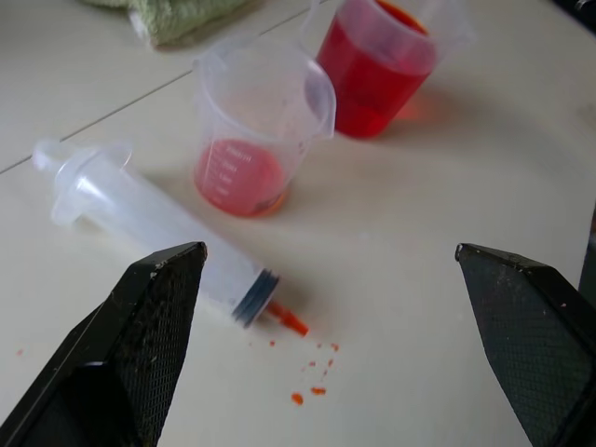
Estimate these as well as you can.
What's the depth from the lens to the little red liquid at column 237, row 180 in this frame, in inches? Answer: 8.7
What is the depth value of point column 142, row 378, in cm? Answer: 6.5
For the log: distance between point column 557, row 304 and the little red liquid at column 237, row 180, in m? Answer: 0.181
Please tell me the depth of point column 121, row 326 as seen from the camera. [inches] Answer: 2.4
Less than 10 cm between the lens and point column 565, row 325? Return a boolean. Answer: True
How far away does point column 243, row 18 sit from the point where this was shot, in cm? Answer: 35.0
